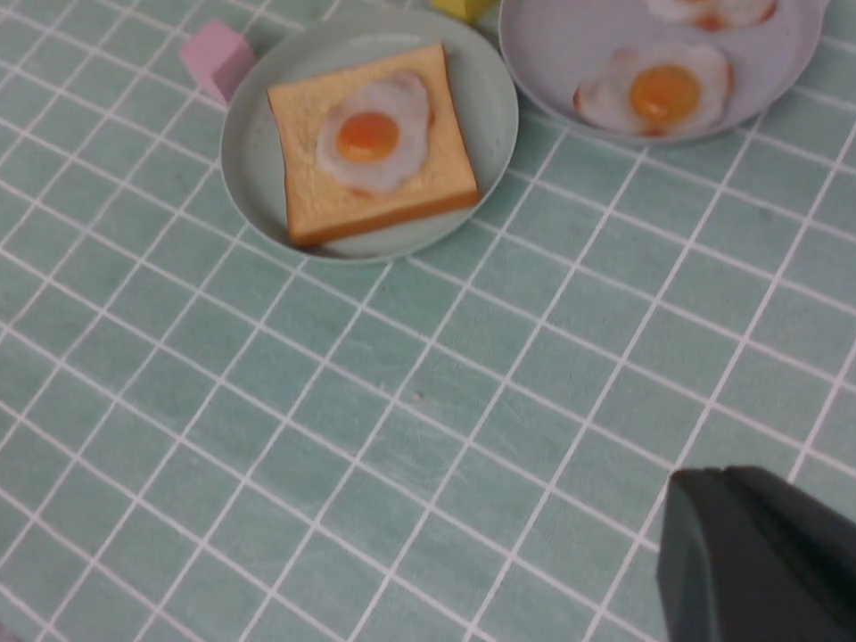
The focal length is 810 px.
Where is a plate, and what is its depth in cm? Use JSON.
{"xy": [562, 34], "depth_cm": 51.7}
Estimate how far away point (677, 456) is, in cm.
41.0
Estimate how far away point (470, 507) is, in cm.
42.0
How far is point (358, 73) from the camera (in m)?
0.517
